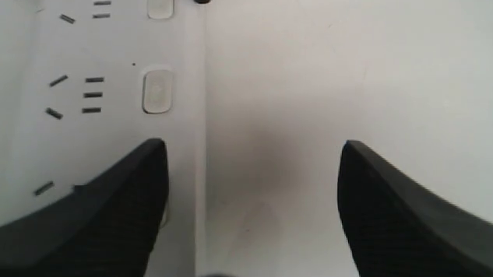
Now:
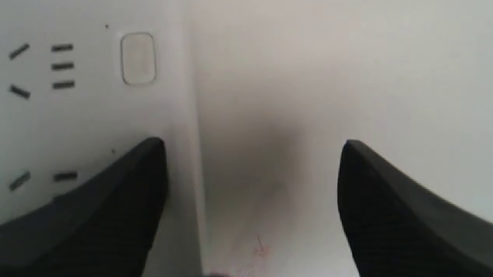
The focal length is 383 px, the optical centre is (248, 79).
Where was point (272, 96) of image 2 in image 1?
[282, 226]
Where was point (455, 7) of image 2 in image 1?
[467, 143]
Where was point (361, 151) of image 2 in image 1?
on the gripper
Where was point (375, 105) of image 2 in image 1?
hidden
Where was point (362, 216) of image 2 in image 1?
on the gripper
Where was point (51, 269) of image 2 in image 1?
on the gripper
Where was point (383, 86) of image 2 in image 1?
hidden
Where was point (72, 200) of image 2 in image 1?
on the gripper
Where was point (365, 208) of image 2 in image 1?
on the gripper
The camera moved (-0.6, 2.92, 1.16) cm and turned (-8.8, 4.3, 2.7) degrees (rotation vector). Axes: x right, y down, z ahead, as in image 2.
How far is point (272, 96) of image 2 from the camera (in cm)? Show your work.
In image 1: (282, 226)
Lens distortion: small
With the camera's turn undone = (282, 226) rotated by (8.8, -4.3, -2.7) degrees = (257, 160)
Disparity in y = 160 - 96 = 64 px
Pixels from centre = 160 - 79 = 81 px
Depth = (focal length * move down - pixels from centre * move ahead) / disparity = (383 * 2.92 - 81 * 1.16) / 64 = (1118.36 - 93.96) / 64 = 1024.4 / 64 = 16.0 cm
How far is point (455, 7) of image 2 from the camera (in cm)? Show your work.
In image 1: (467, 143)
Lens distortion: small
With the camera's turn undone = (467, 143) rotated by (8.8, -4.3, -2.7) degrees = (429, 73)
Disparity in y = 73 - 7 = 66 px
Pixels from centre = 73 - 79 = -6 px
Depth = (focal length * move down - pixels from centre * move ahead) / disparity = (383 * 2.92 - (-6) * 1.16) / 66 = (1118.36 - (-6.96)) / 66 = 1125.32 / 66 = 17.1 cm
